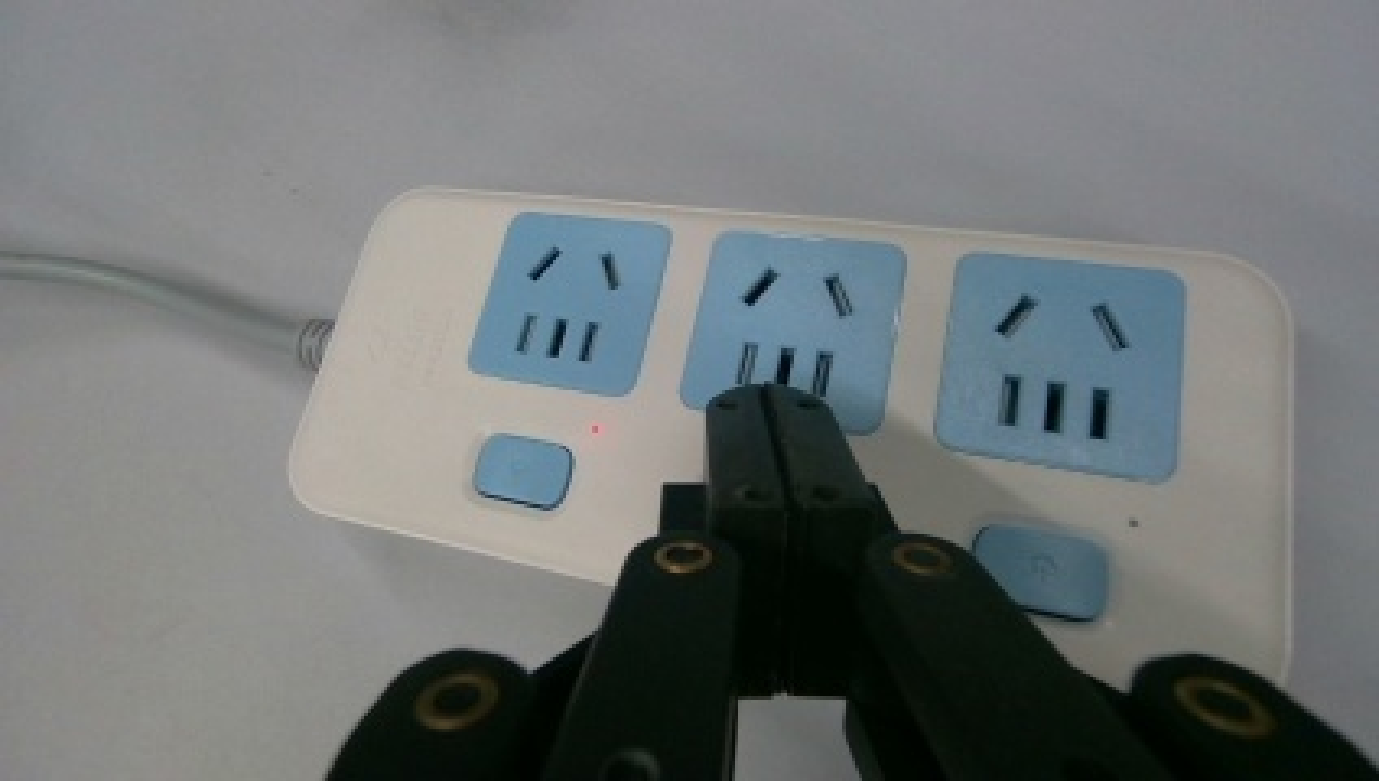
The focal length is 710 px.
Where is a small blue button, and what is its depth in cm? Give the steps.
Position in the image: (525, 466)
Endpoints: (516, 503), (530, 440)
Apparent size = √((530 − 516)² + (503 − 440)²) = 65 px
Physical size ≈ 1.1 cm
Distance = focal length × physical size ÷ apparent size = 710 × 1.1 ÷ 65 = 12.0 cm
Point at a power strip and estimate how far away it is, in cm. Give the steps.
Position in the image: (1052, 375)
Endpoints: (314, 390), (1289, 479)
Apparent size = √((1289 − 314)² + (479 − 390)²) = 979 px
Physical size ≈ 16.3 cm
Distance = focal length × physical size ÷ apparent size = 710 × 16.3 ÷ 979 = 11.8 cm
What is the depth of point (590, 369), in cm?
12.6
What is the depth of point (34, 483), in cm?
18.6
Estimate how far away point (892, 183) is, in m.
0.155
